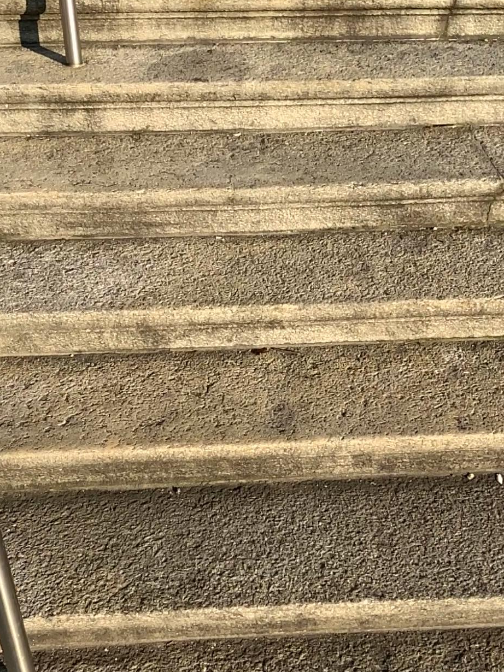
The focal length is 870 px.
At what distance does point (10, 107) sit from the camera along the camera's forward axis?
232 centimetres

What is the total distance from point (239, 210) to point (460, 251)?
0.55 meters

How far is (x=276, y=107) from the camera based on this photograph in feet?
7.49

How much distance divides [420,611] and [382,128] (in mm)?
1274

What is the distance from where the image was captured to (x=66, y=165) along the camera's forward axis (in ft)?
7.23

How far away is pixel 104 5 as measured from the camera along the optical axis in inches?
97.5

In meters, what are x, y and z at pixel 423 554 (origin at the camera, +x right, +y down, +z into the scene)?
(0.34, 0.43, 1.67)

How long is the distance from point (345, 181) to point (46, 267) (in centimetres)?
75

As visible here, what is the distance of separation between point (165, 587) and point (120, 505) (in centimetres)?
25

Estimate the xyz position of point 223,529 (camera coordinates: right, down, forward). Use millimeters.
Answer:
(-58, 389, 1723)

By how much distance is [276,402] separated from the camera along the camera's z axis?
1.85 m

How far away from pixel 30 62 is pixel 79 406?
1.05m

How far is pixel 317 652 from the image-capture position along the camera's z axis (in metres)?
1.64

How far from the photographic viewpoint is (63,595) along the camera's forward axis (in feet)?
5.15

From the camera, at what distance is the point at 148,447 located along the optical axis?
5.75ft

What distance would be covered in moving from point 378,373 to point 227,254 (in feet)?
1.54

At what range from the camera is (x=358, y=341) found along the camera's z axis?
199 centimetres

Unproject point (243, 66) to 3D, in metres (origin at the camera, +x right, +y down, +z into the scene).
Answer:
(-0.02, -0.73, 2.41)
